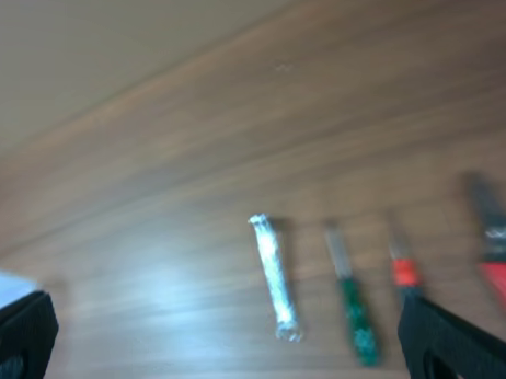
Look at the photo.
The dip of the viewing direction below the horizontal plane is 55 deg.
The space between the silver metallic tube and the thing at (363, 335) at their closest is 4.6 cm.
